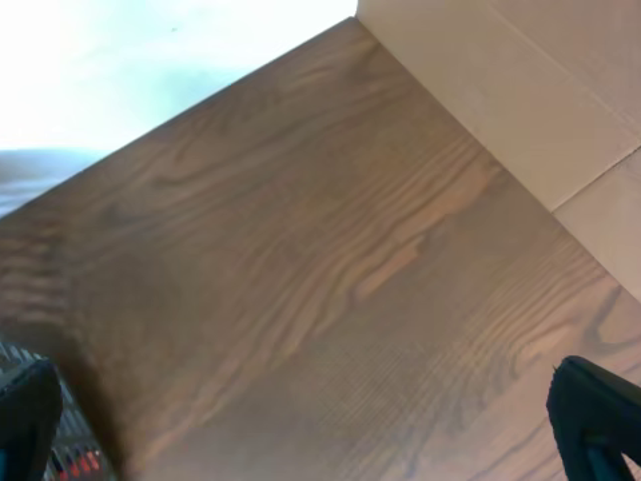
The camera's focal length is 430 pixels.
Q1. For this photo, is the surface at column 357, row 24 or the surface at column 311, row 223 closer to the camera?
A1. The nearer one is the surface at column 311, row 223.

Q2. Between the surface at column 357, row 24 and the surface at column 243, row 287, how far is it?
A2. It comes to 441 mm.

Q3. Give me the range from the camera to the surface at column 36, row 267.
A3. Around 522 mm.

